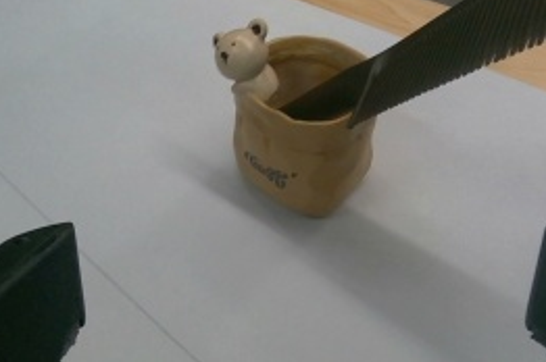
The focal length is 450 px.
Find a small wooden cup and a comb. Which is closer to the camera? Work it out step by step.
Small wooden cup: pixel (303, 159), depth ≈ 23.3 cm
Comb: pixel (542, 3), depth ≈ 13.1 cm
Comparison: 13.1 < 23.3
Closer: comb
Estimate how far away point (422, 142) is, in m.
0.305
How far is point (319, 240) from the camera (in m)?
0.266
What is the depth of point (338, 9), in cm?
44.9
